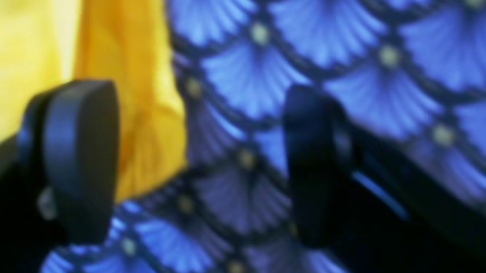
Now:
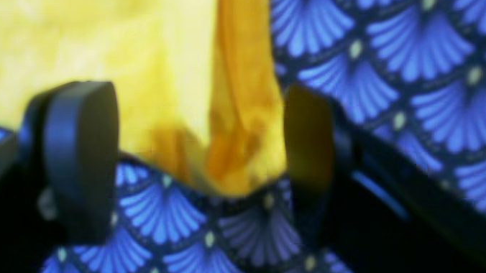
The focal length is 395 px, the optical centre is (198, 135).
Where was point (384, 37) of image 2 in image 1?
[289, 19]
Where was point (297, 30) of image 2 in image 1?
[196, 16]
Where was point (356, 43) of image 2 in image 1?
[258, 27]
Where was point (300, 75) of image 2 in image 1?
[204, 65]
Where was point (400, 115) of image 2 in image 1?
hidden
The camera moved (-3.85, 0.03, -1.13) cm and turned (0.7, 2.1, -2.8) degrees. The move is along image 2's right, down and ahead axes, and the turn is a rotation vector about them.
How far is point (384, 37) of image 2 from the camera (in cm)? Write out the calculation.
In image 1: (289, 19)
Lens distortion: small
With the camera's turn undone = (289, 19) rotated by (-0.7, -2.1, 2.8) degrees = (279, 29)
Shift in x = 279 − 384 = -105 px
Pixels from centre = 279 − 198 = 81 px
Depth = (focal length × move right − pixels from centre × move ahead) / shift = (395 × (-3.85) − 81 × (-1.13)) / (-105) = (-1520.75 − (-91.53)) / (-105) = -1429.22 / (-105) = 13.6 cm
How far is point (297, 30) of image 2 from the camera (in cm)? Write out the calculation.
In image 1: (196, 16)
Lens distortion: small
With the camera's turn undone = (196, 16) rotated by (-0.7, -2.1, 2.8) degrees = (187, 21)
Shift in x = 187 − 297 = -110 px
Pixels from centre = 187 − 198 = -11 px
Depth = (focal length × move right − pixels from centre × move ahead) / shift = (395 × (-3.85) − (-11) × (-1.13)) / (-110) = (-1520.75 − 12.43) / (-110) = -1533.18 / (-110) = 13.9 cm
